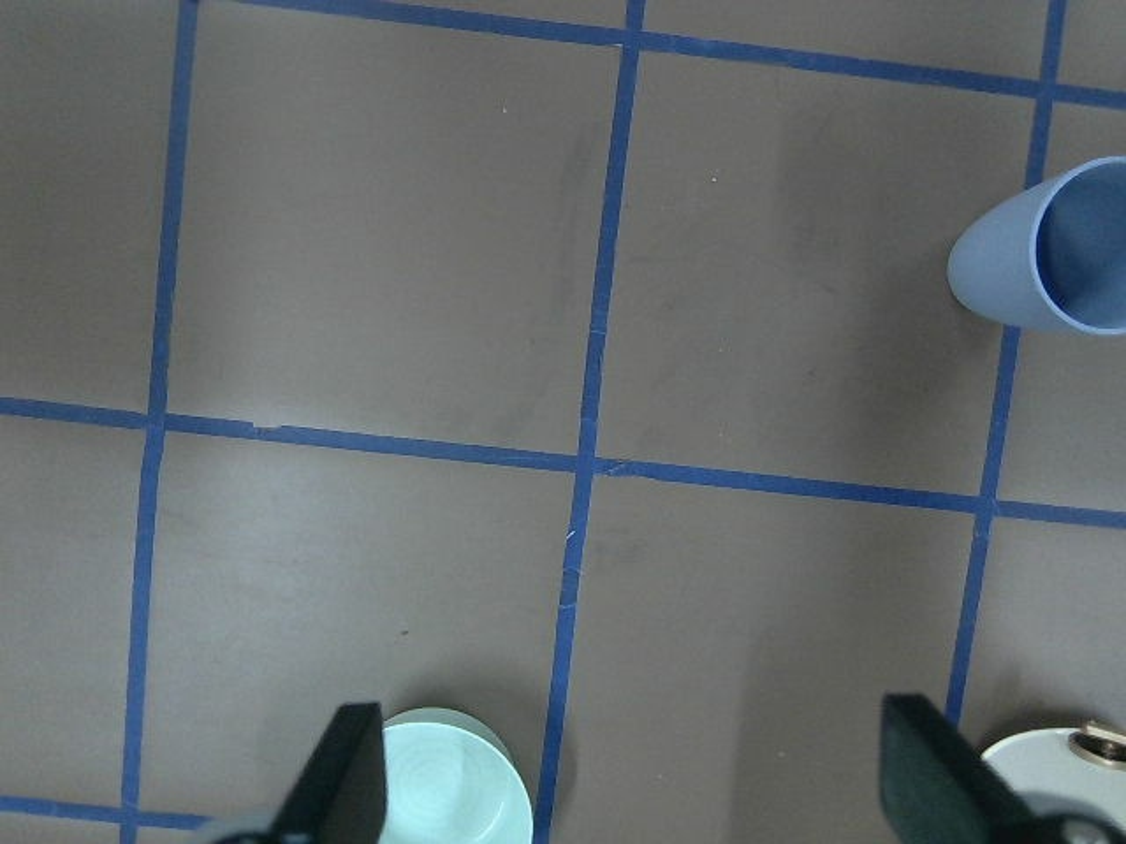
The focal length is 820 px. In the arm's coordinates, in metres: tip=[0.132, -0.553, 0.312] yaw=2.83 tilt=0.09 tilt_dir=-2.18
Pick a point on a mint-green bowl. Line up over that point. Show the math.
Mint-green bowl: pixel (447, 785)
Going straight down, the gripper lands at: (575, 508)
Offset right in the picture ≈ -0.079 m
Offset up in the picture ≈ -0.164 m
Picture right, in the arm's axes = (cos(yaw), sin(yaw)) = (cos(2.83), sin(2.83)) = (-0.952, 0.307)
Picture up, in the arm's axes = (-sin(yaw), cos(yaw)) = (-0.307, -0.952)
Move = offset right · picture right + offset up · picture up = -0.079 · (-0.952, 0.307) + (-0.164) · (-0.307, -0.952) = (0.126, 0.132) m
New position = tip + move = (0.132, -0.553) + (0.126, 0.132) = (0.258, -0.421) m
Length of the move = √(0.126² + 0.132²) = 0.182 m
Lined up before moving (within 0.02 m)? 0.182 ≥ 0.02, so no
